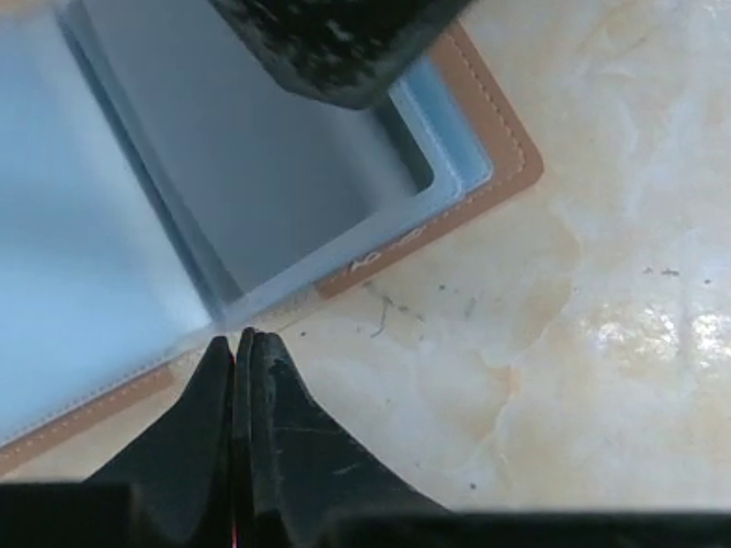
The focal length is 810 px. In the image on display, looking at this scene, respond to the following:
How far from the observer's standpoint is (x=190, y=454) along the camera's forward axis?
0.297 ft

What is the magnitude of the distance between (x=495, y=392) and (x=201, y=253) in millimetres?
75

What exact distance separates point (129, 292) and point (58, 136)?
42 mm

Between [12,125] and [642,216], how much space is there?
0.144 metres

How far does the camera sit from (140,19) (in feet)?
0.624

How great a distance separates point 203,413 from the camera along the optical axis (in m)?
0.105

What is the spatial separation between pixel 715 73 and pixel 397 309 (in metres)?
0.084

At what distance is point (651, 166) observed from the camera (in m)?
0.181

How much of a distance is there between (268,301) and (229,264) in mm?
13

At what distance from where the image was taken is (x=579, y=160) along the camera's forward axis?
0.184 metres

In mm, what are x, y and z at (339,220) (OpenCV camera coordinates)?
(-7, -12, 182)

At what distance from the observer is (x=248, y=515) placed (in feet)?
0.268

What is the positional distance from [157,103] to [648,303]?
12.1cm

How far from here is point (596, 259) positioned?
7.26 inches

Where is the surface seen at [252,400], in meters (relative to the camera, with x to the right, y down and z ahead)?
(-0.016, 0.018, 0.112)

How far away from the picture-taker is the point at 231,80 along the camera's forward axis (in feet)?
0.610

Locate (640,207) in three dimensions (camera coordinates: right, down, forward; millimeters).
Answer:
(58, -15, 182)

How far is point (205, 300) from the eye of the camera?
19.0 centimetres

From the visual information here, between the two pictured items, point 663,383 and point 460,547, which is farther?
point 663,383

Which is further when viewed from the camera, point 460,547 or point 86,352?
point 86,352
